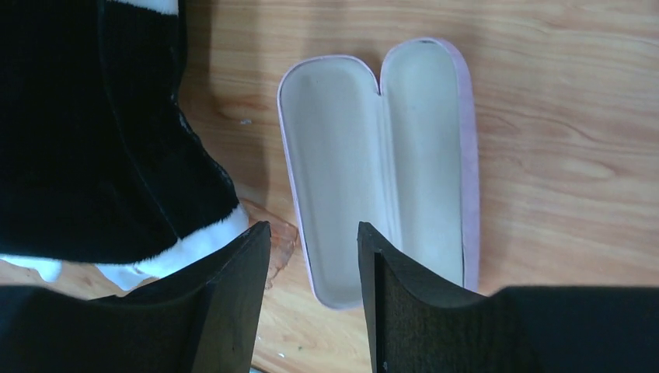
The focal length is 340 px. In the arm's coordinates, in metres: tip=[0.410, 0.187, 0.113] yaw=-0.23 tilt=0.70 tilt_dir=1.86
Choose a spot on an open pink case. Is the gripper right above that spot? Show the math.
Open pink case: at (381, 172)
Where the gripper would land: (362, 186)
Gap right in the picture ~ 0.010 m
Gap up in the picture ~ 0.010 m
Picture right, in the arm's axes = (cos(yaw), sin(yaw)) = (cos(-0.23), sin(-0.23)) = (0.974, -0.228)
Picture up, in the arm's axes = (-sin(yaw), cos(yaw)) = (0.228, 0.974)
Move = gap right * picture right + gap up * picture up = 0.010 * (0.974, -0.228) + 0.010 * (0.228, 0.974) = (0.012, 0.007) m
New position = tip + move = (0.410, 0.187) + (0.012, 0.007) = (0.422, 0.194) m
Length of the move = sqrt(0.012**2 + 0.007**2) = 0.014 m
Lined up (within 0.02 m)? 0.014 < 0.02, so yes
